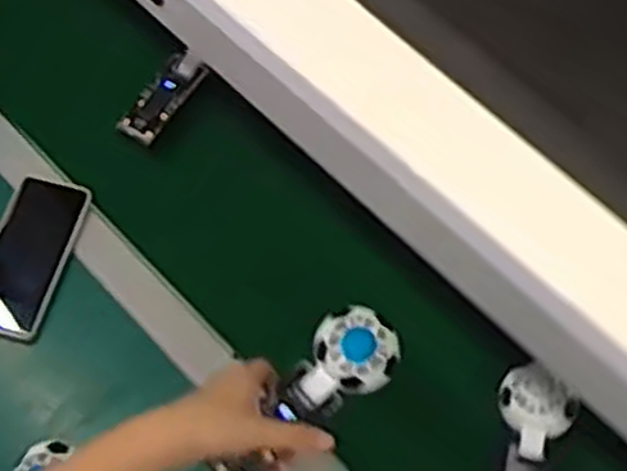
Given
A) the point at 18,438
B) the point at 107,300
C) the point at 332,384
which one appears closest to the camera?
the point at 332,384

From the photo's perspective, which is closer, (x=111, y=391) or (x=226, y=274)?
(x=111, y=391)

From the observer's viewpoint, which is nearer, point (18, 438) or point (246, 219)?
point (18, 438)

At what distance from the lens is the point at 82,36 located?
3.069 feet

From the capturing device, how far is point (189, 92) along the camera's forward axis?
959 mm

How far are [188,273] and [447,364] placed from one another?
31.2 centimetres

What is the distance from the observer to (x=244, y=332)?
3.518 ft

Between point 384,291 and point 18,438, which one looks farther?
point 384,291

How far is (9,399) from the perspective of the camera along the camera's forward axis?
2.677ft

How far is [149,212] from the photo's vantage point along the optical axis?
1037 millimetres

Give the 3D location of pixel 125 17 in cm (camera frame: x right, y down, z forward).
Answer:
(-19.0, -22.0, 92.3)

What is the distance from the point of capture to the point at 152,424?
2.016 feet

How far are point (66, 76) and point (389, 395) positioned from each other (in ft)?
1.586

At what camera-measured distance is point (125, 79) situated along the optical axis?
0.960m

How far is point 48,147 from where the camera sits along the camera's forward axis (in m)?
1.001

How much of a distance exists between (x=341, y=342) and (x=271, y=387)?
6.4 centimetres

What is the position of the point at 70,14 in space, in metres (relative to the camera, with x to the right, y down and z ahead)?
(-0.247, -0.224, 0.925)

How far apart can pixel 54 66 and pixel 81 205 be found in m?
0.155

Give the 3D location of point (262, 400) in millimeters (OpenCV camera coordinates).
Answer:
(-38, 124, 697)

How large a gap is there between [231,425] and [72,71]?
1.554 ft

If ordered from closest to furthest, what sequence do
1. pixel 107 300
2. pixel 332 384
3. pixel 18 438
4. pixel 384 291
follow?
pixel 332 384, pixel 18 438, pixel 107 300, pixel 384 291

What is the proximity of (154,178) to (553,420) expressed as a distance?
0.493m

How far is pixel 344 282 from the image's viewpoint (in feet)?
3.340
